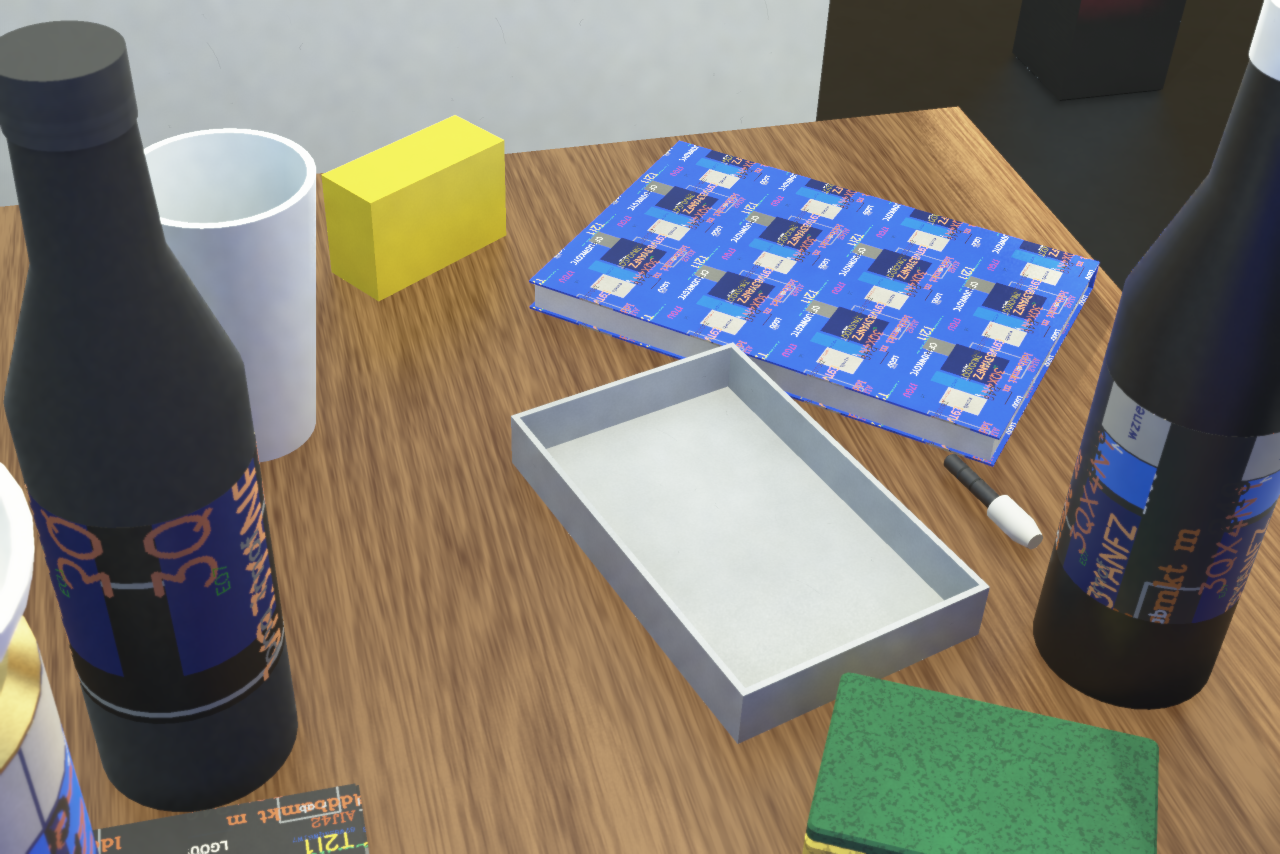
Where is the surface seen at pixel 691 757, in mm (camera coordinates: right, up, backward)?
(16, -103, -499)

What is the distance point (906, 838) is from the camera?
1.457 feet

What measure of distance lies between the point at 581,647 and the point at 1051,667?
157 millimetres

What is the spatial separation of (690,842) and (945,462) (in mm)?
198

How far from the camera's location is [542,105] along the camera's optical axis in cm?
101.6

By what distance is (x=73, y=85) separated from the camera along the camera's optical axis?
345 millimetres

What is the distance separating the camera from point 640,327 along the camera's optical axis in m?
0.66

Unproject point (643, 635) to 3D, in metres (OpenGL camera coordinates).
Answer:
(0.001, -0.070, -0.539)

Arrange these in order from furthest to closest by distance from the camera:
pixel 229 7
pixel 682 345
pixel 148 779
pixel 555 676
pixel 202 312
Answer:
1. pixel 229 7
2. pixel 682 345
3. pixel 555 676
4. pixel 148 779
5. pixel 202 312

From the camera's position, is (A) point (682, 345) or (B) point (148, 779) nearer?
(B) point (148, 779)

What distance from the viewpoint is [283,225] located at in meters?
0.54

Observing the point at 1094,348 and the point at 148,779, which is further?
the point at 1094,348

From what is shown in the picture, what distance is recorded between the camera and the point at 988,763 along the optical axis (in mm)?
466

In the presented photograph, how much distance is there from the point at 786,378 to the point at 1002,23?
2298 millimetres

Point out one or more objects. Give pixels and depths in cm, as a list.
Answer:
- bottle (137, 445): 39.0 cm
- block (415, 206): 67.5 cm

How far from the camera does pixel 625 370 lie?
65.3 centimetres

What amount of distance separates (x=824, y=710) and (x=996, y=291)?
241 mm

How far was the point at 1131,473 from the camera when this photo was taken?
0.47 meters
